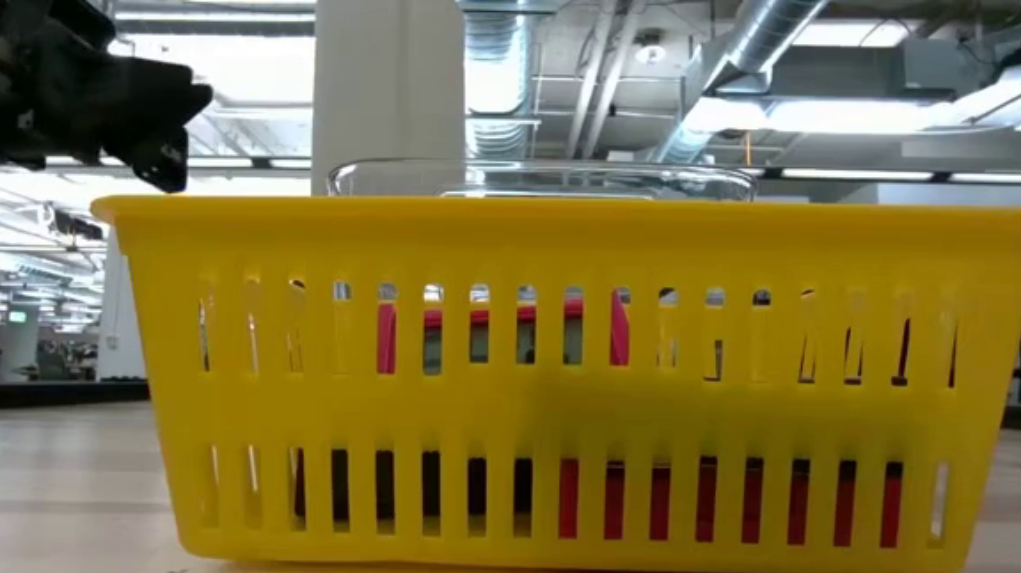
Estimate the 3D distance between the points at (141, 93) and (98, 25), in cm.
10.7
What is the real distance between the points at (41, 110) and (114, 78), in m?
0.05
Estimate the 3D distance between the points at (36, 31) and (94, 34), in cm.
4.3
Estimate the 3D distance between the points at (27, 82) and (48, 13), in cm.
6.9
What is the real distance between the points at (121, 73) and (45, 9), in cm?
7.6
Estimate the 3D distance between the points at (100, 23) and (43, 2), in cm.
4.0
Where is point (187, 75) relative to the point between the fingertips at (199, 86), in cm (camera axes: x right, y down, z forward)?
-0.1, -0.2, -1.3
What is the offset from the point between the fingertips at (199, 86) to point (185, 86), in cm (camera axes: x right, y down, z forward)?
-0.3, 0.5, -1.2
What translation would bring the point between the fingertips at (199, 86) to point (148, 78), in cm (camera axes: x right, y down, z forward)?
-2.3, 0.2, -1.7
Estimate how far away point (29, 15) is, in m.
0.37
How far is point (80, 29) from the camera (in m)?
0.40
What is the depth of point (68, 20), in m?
0.39
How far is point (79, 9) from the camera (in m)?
0.39
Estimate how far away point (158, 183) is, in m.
0.44
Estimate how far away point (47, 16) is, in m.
0.37
